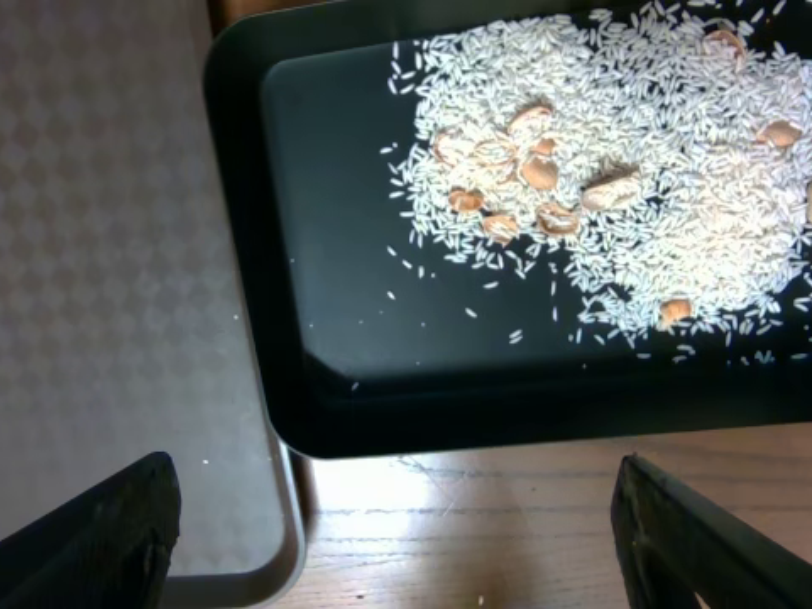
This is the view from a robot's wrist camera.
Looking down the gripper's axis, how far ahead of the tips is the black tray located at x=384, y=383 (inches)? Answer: 6.5 inches from the fingertips.
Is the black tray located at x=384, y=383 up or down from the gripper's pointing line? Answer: Move the gripper down.
